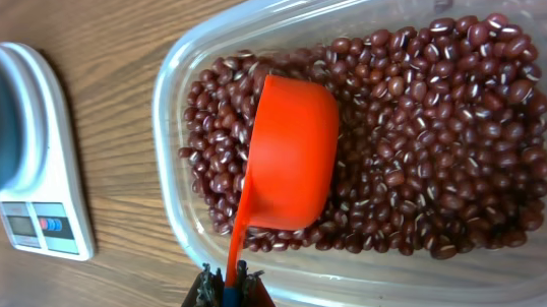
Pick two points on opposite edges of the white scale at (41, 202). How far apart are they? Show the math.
Physical size ≈ 21.6 cm
Opposite edges: (9, 43), (51, 255)
Size in the image = √((51 - 9)² + (255 - 43)²) = 216 px
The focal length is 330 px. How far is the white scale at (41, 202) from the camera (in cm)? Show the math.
Depth = focal length × physical size / size in the image = 330 × 21.6 / 216 = 33.0 cm
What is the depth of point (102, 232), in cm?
32.0
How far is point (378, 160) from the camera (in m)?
0.148
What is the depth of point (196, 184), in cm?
15.7
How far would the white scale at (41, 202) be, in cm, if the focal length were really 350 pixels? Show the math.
Depth = focal length × physical size / size in the image = 350 × 21.6 / 216 = 35.0 cm
